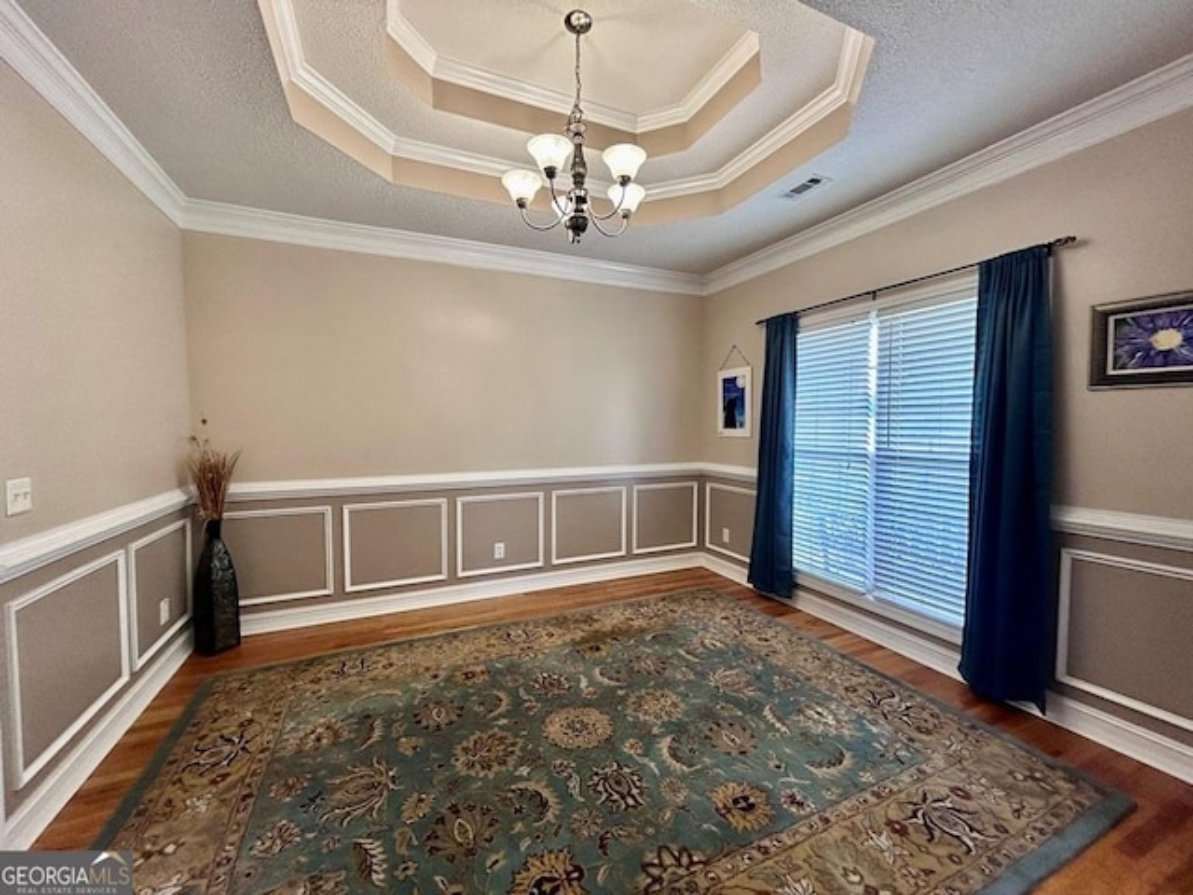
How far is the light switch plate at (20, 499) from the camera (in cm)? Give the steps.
Edge pixels: (18, 478), (18, 514)
Actual size ≈ 12.4 cm
Apparent size = 514 - 478 = 36 px
Focal length ≈ 490 px
Depth = focal length · actual size / apparent size = 490 · 12.4 / 36 = 168.8 cm
